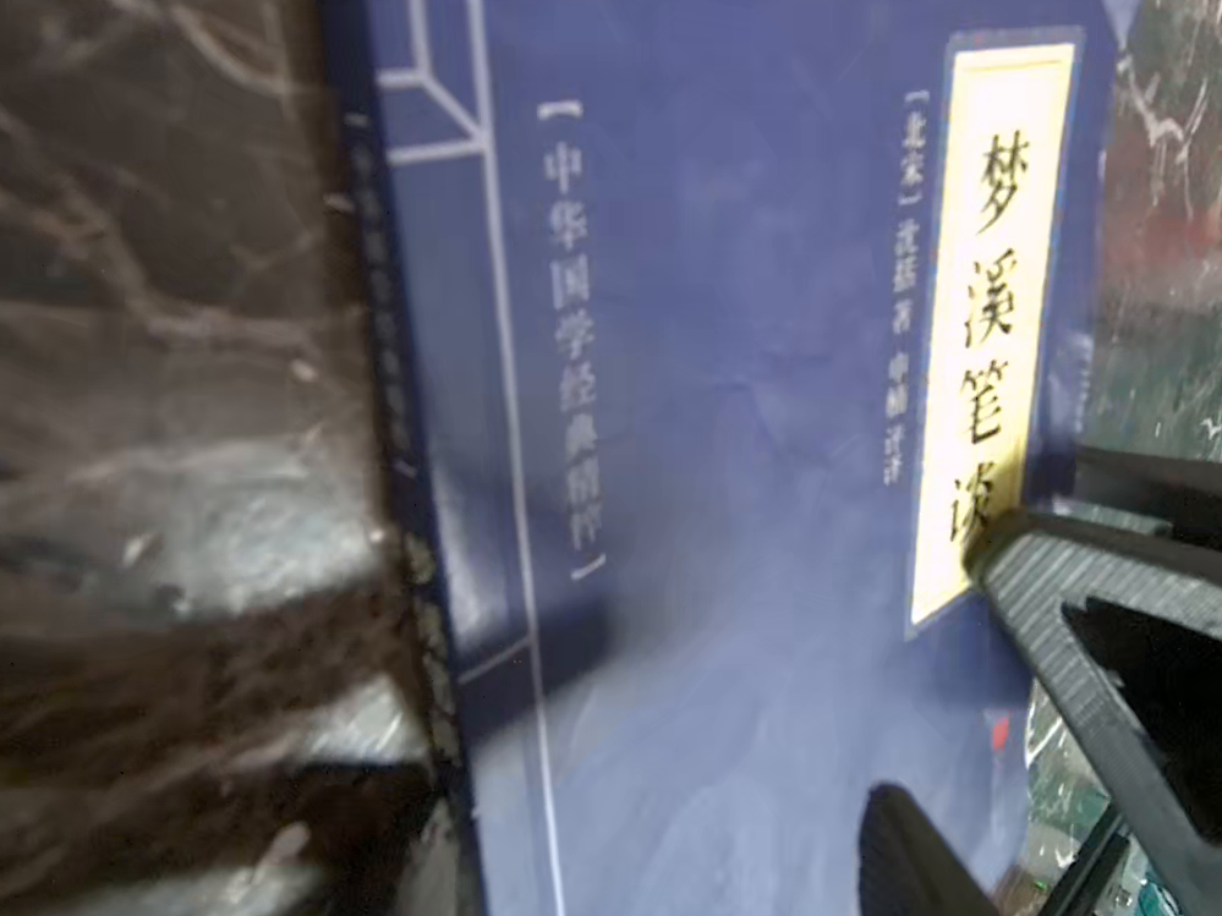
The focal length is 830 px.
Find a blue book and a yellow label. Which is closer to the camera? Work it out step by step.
Blue book: pixel (728, 148), depth ~ 9.4 cm
Yellow label: pixel (1006, 122), depth ~ 13.1 cm
Depths: 9.4 < 13.1
Closer: blue book
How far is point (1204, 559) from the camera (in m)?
0.146
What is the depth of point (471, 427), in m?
0.080
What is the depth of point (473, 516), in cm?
8.2
